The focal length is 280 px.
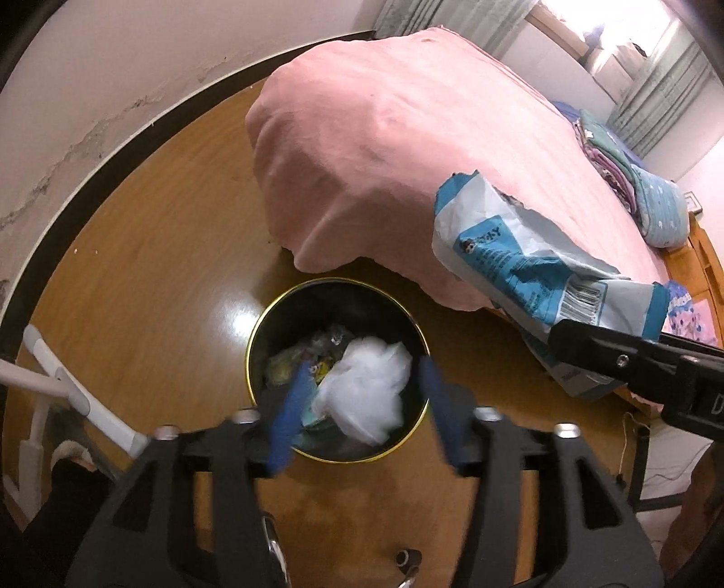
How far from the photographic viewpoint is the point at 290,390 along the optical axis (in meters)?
0.096

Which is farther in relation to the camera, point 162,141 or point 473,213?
point 162,141

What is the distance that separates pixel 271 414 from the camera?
0.265 feet

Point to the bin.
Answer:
[337, 378]

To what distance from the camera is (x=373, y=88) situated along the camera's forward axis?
293mm

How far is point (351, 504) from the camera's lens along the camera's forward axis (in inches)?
17.95

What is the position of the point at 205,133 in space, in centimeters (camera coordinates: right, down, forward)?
(-52.2, -53.2, 70.4)

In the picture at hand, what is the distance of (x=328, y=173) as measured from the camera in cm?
29.1

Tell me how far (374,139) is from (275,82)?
0.169m

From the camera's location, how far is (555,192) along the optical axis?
0.422 meters

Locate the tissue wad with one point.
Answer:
(369, 396)

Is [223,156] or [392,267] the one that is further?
[223,156]

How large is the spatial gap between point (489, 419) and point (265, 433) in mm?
69

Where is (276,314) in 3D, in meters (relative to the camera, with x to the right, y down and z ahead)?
(-0.111, 0.027, 0.349)

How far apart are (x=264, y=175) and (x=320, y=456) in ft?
1.237

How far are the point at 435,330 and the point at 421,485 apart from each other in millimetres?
387

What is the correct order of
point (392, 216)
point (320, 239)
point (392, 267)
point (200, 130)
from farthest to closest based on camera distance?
1. point (200, 130)
2. point (392, 267)
3. point (320, 239)
4. point (392, 216)

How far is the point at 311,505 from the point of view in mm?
430

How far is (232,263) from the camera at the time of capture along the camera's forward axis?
0.580 m
